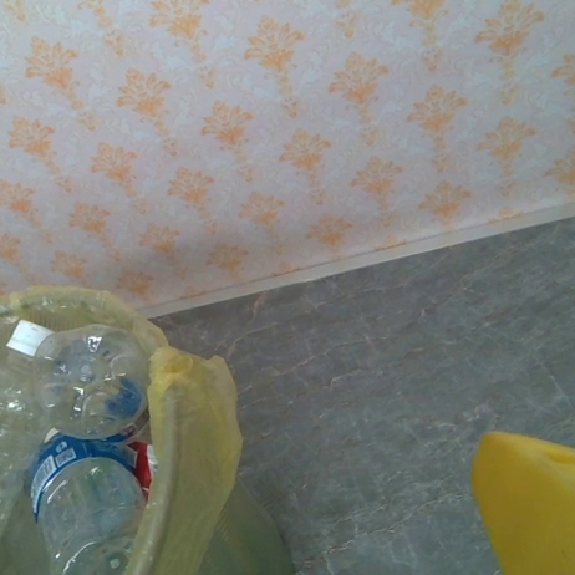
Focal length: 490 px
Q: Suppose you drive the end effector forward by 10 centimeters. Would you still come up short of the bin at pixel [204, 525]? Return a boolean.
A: False
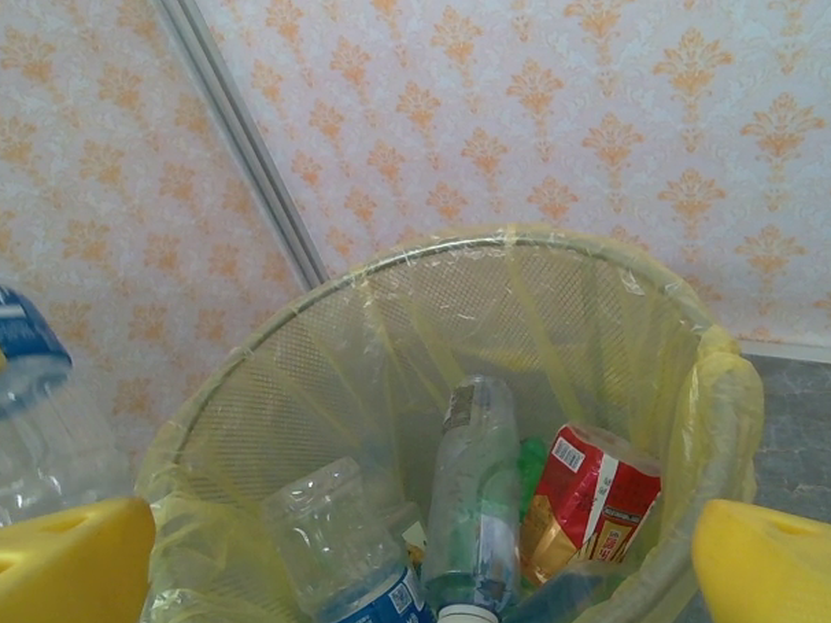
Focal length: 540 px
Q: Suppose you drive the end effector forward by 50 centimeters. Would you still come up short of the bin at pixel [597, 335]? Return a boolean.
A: False
